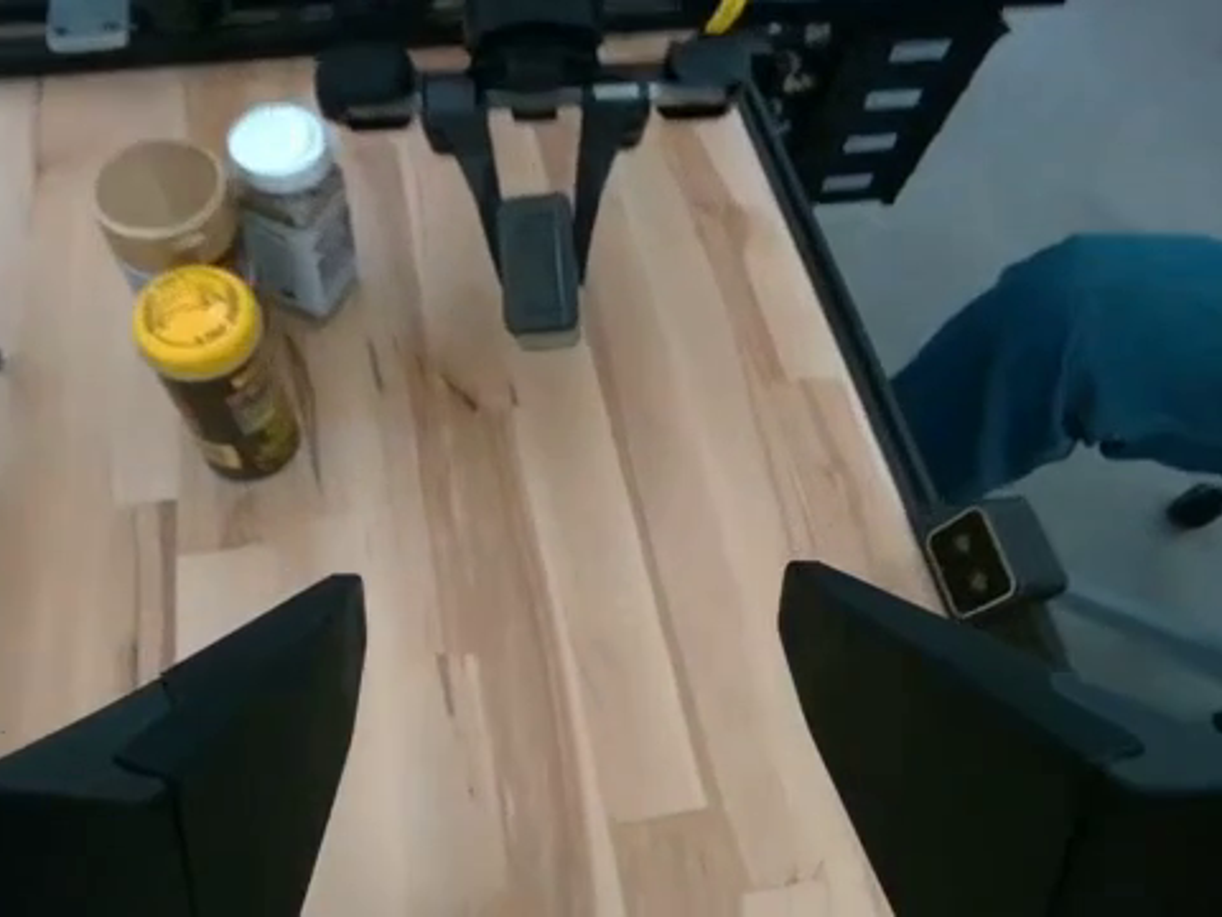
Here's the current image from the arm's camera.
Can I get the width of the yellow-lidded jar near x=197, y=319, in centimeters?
4.4
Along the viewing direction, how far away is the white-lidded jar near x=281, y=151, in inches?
14.5
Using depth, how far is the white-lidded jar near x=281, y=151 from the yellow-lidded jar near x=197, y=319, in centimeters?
9.7
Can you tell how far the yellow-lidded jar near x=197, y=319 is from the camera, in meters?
0.324
